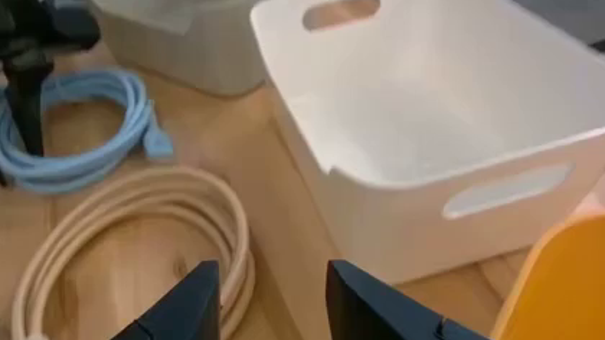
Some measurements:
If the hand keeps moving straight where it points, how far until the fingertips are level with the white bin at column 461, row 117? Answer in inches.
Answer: Around 9 in
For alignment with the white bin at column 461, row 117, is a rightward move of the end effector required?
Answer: Yes
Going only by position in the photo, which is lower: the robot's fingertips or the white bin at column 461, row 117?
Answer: The robot's fingertips
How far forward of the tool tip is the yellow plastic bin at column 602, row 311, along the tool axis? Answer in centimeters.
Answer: Around 7 cm
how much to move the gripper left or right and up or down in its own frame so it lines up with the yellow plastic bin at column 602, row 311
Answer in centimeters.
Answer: 14 cm right; 5 cm down
